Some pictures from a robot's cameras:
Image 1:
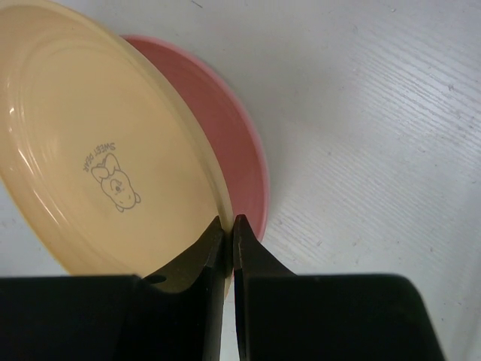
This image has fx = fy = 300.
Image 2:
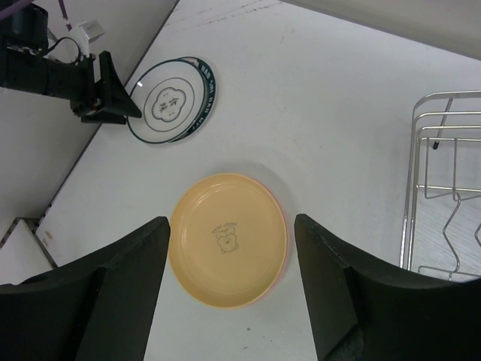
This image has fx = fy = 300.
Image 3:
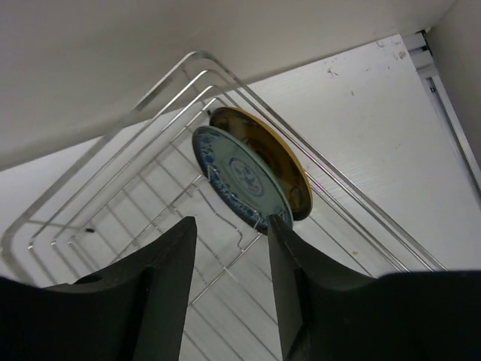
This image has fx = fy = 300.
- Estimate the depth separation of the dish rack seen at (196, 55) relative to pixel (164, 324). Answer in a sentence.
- The additional distance from the camera to the dish rack seen at (196, 55), beyond pixel (164, 324), is 252 mm.
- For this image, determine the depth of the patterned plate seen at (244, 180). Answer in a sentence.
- The estimated depth of the patterned plate seen at (244, 180) from the camera is 333 mm.
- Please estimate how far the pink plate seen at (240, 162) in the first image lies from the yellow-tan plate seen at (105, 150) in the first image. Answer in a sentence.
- The direct distance between the pink plate seen at (240, 162) in the first image and the yellow-tan plate seen at (105, 150) in the first image works out to 90 mm.
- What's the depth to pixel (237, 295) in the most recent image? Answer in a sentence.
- The depth of pixel (237, 295) in the most recent image is 384 mm.
